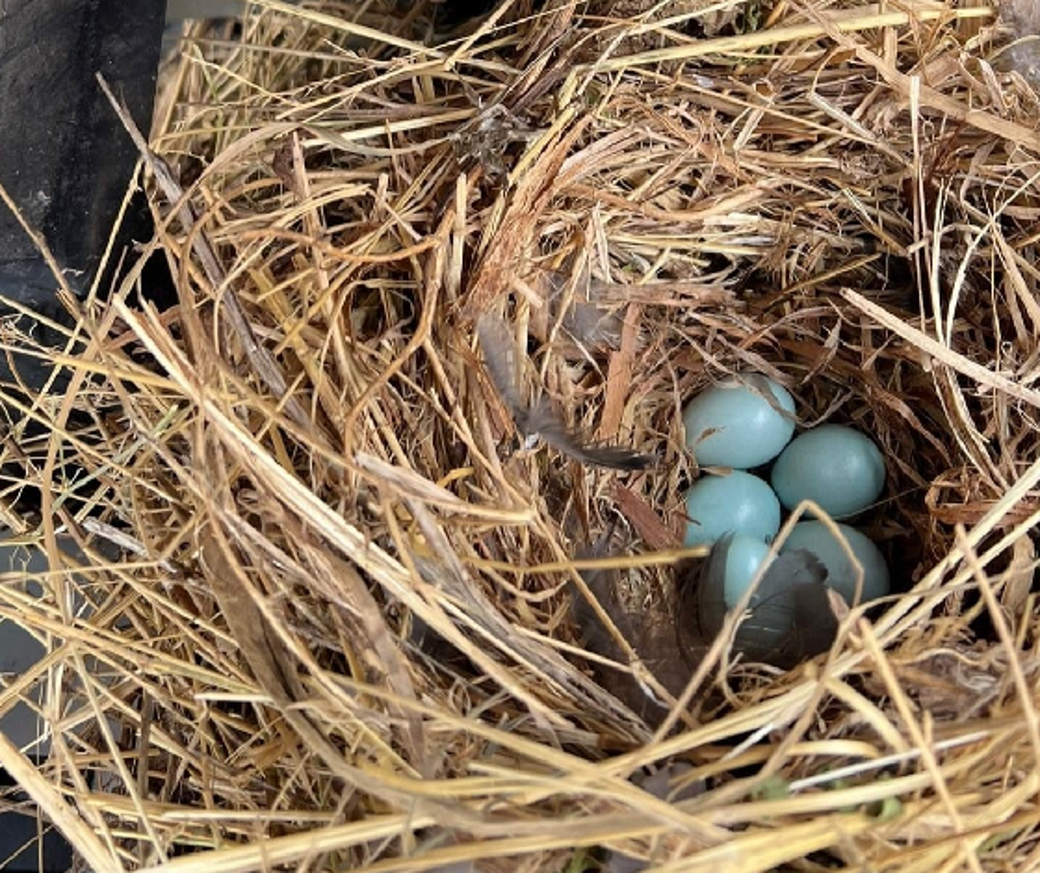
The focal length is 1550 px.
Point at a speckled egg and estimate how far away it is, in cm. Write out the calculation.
Position in the image: (740, 422)
Endpoints: (686, 441), (793, 403)
Span in the image = √((793 − 686)² + (441 − 403)²) = 114 px
Real span ≈ 2.8 cm
Distance from the camera = focal length × real span ÷ span in the image = 1550 × 2.8 ÷ 114 = 38.1 cm
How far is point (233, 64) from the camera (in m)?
0.360
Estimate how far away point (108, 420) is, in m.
0.353
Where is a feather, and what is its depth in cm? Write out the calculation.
Position in the image: (543, 407)
Endpoints: (478, 337), (643, 469)
Span in the image = √((643 − 478)² + (469 − 337)²) = 211 px
Real span ≈ 4.5 cm
Distance from the camera = focal length × real span ÷ span in the image = 1550 × 4.5 ÷ 211 = 33.1 cm
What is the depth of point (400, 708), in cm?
28.9
